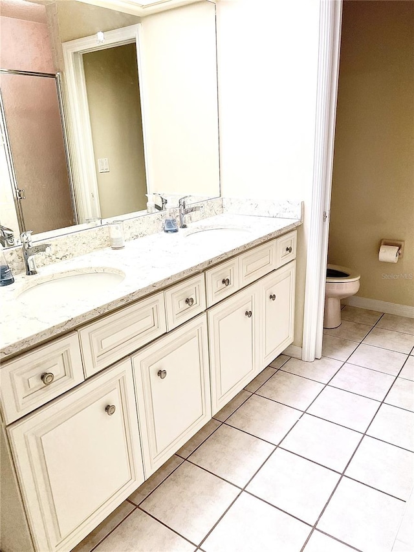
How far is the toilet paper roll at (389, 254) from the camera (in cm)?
293.2
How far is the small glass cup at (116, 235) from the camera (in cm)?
180.9
